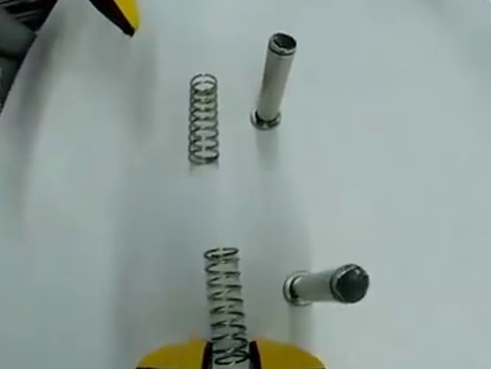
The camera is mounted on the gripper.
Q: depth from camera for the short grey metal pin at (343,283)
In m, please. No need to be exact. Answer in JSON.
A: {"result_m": 0.08}
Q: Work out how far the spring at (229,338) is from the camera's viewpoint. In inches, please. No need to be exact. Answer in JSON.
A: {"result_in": 5}
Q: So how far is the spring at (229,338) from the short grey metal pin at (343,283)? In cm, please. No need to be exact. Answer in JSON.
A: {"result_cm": 7}
